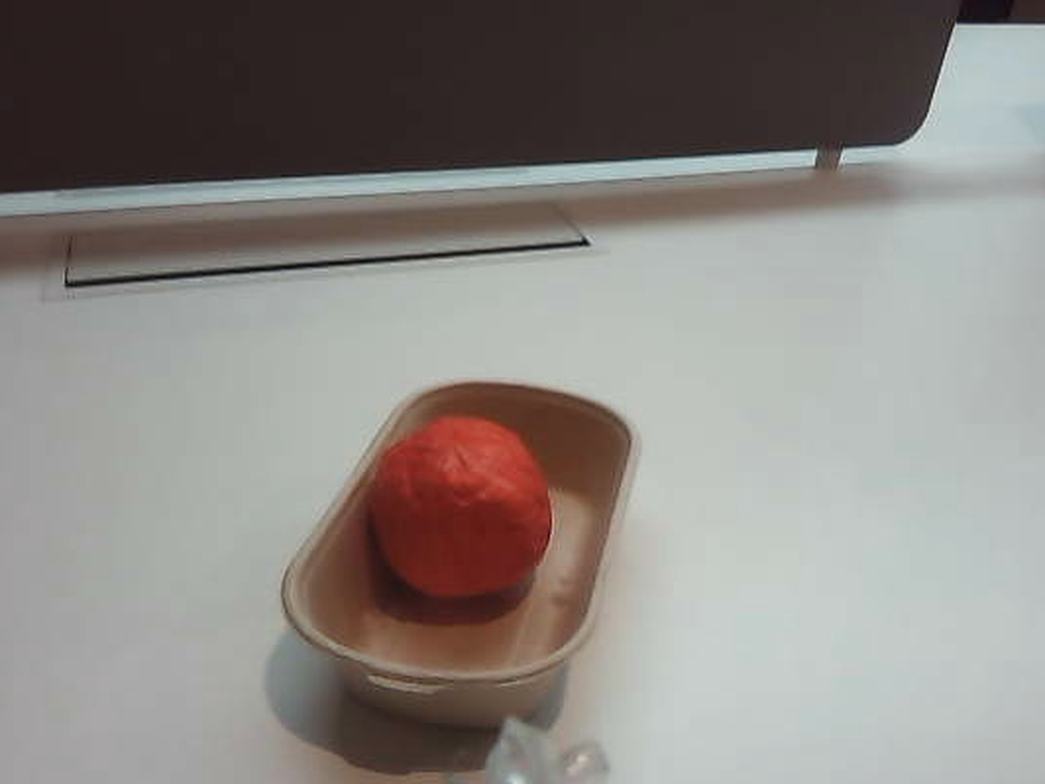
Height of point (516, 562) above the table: 3.7cm.
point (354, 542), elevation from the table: 3.4cm.
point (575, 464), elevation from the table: 1.9cm.
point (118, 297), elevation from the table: 0.0cm.
